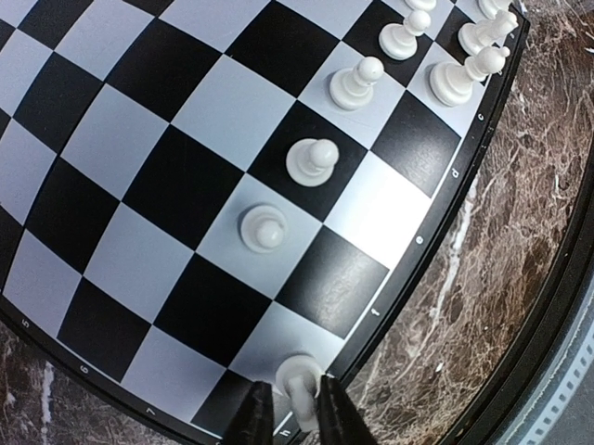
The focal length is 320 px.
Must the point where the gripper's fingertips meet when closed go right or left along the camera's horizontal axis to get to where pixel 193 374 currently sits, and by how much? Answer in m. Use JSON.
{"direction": "left", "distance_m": 0.038}

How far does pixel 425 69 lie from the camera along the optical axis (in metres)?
0.112

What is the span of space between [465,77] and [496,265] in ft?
0.318

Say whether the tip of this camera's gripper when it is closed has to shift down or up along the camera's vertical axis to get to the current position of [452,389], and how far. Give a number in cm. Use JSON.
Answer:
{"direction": "down", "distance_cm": 3.7}

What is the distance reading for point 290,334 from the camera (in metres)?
0.110

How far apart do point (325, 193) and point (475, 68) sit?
0.239 feet

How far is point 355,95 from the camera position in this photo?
0.337 ft

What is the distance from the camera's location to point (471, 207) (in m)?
0.137

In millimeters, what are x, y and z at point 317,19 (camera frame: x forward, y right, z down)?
(105, 11, -79)

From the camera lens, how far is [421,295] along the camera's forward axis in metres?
0.135

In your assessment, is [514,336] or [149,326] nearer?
[149,326]

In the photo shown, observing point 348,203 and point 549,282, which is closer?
point 348,203

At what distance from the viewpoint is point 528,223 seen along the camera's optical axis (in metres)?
0.144

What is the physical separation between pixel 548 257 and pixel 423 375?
4.16 inches

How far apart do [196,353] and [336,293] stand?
5.5cm

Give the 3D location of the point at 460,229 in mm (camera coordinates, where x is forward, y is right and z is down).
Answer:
(136, 82, 3)

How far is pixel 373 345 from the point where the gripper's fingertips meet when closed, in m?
0.038

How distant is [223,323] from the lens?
106 mm

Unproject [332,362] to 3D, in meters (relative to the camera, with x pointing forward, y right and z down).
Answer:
(0.113, 0.017, 0.053)

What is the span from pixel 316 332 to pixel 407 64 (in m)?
0.110

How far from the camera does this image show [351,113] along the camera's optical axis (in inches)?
4.27

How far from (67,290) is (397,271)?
0.125m

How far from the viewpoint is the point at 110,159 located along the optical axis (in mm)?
97

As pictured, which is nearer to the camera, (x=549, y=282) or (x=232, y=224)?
(x=232, y=224)

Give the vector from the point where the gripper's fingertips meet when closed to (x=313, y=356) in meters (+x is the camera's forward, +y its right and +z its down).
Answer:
(0.019, 0.007, -0.005)
